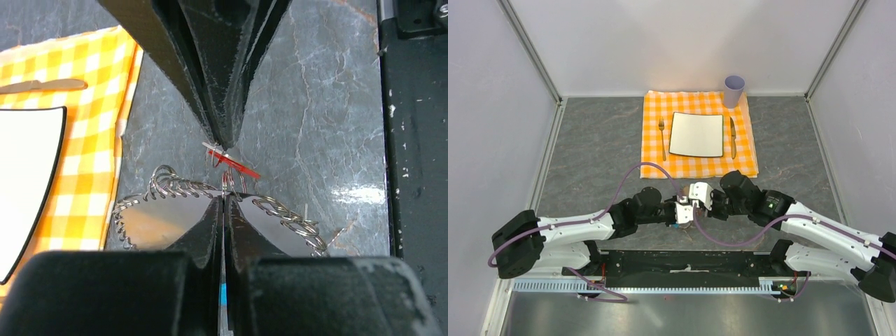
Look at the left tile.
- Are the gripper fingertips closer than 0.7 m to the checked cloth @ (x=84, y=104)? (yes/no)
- Yes.
